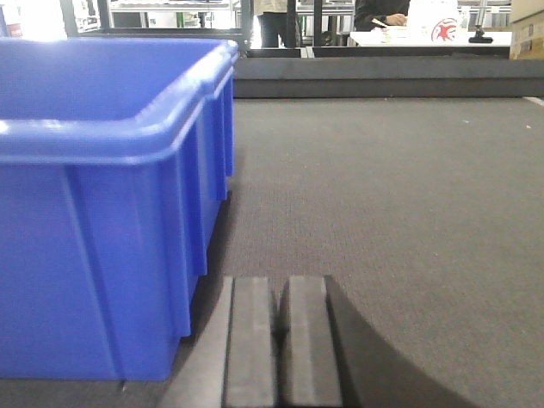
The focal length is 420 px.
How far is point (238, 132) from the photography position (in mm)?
715

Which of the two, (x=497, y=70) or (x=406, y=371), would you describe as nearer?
(x=406, y=371)

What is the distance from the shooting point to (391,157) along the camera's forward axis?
0.608m

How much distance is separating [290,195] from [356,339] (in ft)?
1.369

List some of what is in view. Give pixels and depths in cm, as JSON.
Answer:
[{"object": "raised dark ledge", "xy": [385, 79], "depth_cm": 88.2}, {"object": "blue bin", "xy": [108, 194], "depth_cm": 19.9}]

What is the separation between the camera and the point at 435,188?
51.3 centimetres

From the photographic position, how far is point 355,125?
2.449ft

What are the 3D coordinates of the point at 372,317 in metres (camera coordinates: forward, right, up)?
(0.317, 0.073, -0.083)

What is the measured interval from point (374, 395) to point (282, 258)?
318mm

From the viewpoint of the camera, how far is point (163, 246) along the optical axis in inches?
9.23

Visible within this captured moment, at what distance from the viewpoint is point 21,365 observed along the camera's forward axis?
26.4 cm

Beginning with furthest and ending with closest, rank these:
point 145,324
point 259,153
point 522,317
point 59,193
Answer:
point 259,153, point 522,317, point 145,324, point 59,193

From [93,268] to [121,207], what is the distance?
0.135 feet

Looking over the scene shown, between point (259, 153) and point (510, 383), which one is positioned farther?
point (259, 153)

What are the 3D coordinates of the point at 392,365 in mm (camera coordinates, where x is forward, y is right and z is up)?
(77, 21, -29)

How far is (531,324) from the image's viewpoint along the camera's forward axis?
308 millimetres

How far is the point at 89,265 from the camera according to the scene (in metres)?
0.220

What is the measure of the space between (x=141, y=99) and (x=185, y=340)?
31.6cm
